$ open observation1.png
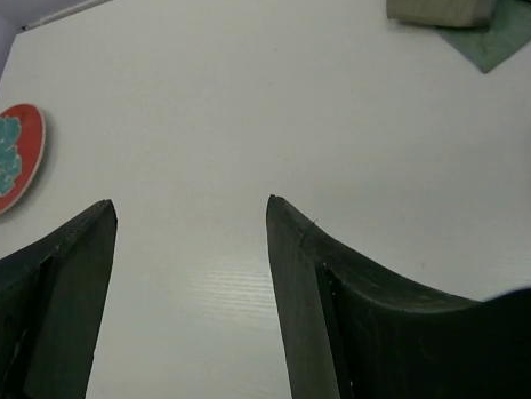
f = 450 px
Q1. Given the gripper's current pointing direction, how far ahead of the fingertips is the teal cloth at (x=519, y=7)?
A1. 11.0in.

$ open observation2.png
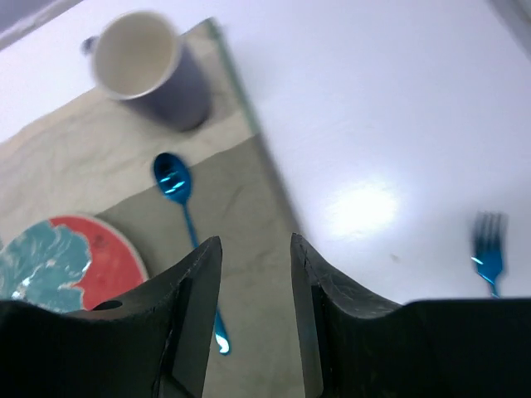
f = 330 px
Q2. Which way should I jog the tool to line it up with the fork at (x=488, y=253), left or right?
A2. Right.

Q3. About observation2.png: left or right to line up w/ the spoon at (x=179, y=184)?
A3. Left.

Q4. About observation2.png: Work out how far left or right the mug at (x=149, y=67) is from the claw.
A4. Left 3.8in.

